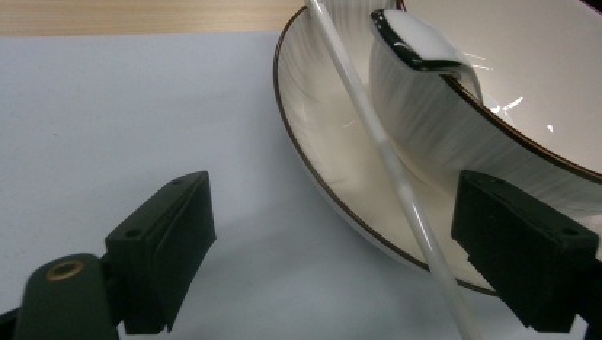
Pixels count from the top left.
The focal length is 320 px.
Q: Estimate the true distance between point (x=198, y=157) and the stick near (x=390, y=162).
(A) 2.3cm
(B) 8.1cm
(C) 5.3cm
(D) 3.5cm
A: (B) 8.1cm
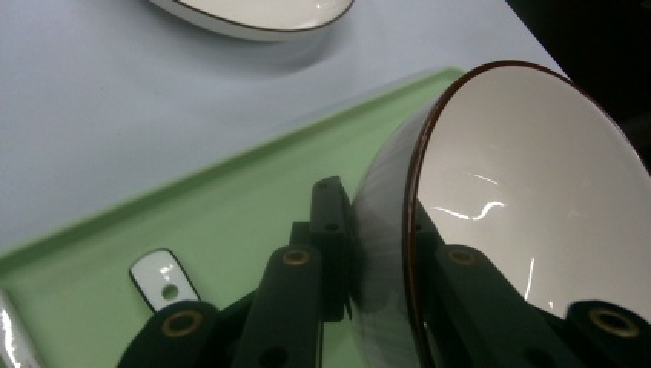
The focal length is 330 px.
Q: Estimate the true distance between the spoon handle near (x=163, y=279) and point (x=137, y=158).
(A) 3.7cm
(B) 10.0cm
(C) 6.1cm
(D) 2.3cm
A: (C) 6.1cm
